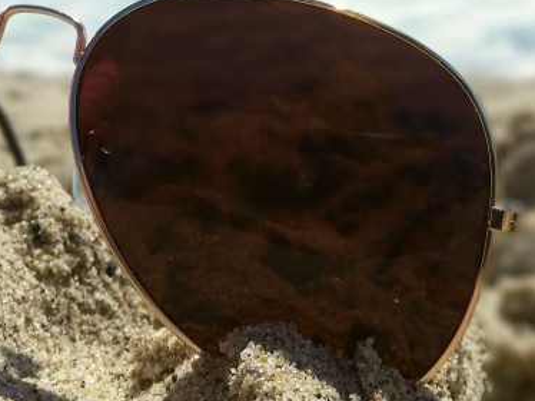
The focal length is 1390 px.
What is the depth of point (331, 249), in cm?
18.7
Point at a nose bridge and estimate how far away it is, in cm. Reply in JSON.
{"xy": [45, 13], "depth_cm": 20.9}
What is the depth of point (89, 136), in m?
0.20
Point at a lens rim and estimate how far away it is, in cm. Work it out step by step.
Location: (319, 6)
Endpoints: (70, 93), (495, 199)
Size in the image = √((495 - 70)² + (199 - 93)²) = 438 px
Actual size ≈ 6.3 cm
Distance = focal length · actual size / size in the image = 1390 · 6.3 / 438 = 20.0 cm
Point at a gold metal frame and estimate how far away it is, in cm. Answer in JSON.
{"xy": [82, 53], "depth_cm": 20.1}
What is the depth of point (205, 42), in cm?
19.4
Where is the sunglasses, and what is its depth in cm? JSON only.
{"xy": [158, 115], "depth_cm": 19.6}
